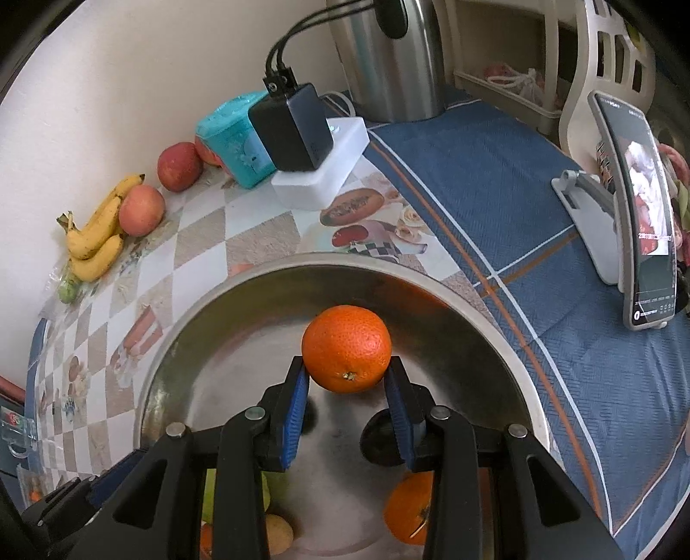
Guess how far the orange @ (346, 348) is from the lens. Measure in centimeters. 9.9 centimeters.
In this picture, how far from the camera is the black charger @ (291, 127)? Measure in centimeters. 15.2 centimeters.
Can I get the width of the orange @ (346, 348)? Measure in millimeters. 38 millimeters.
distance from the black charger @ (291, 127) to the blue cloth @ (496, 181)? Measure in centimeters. 16.8 centimeters.
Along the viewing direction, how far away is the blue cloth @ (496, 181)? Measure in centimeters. 18.1 centimeters.
